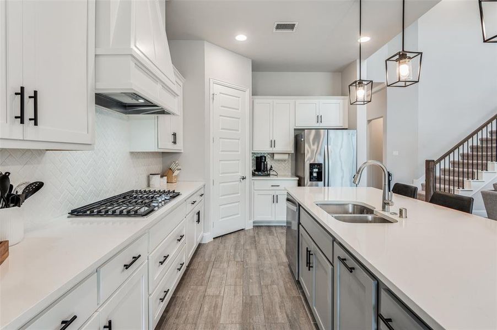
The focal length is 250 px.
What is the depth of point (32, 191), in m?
1.24
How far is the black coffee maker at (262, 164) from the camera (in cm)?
503.5
